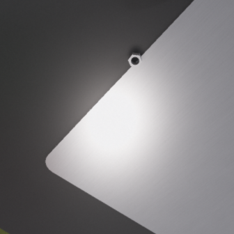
1. How far should the end effector advance along its axis to be level with the nut at (136, 63), in inches? No need to be exact. Format: JSON
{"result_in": 7}
